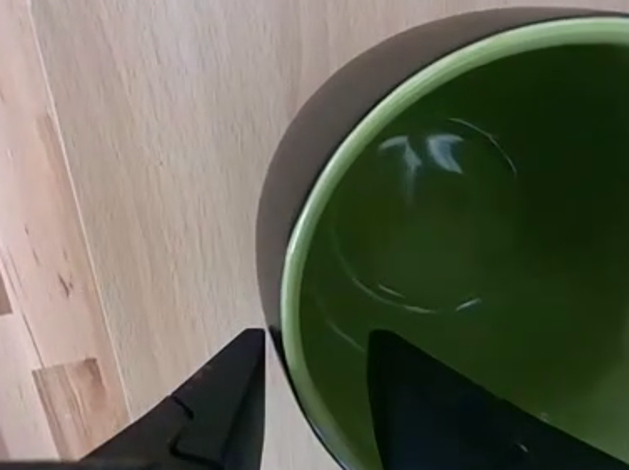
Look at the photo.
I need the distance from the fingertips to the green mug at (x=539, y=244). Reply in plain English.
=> Distance from the fingertips to the green mug at (x=539, y=244): 78 mm.
